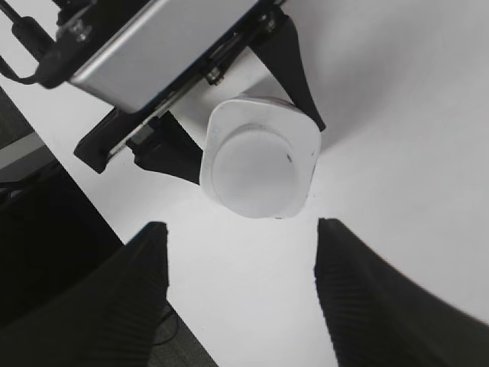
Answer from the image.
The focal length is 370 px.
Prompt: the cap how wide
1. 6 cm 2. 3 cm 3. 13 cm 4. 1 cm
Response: 1

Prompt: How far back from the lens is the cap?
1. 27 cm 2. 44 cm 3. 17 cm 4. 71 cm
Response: 3

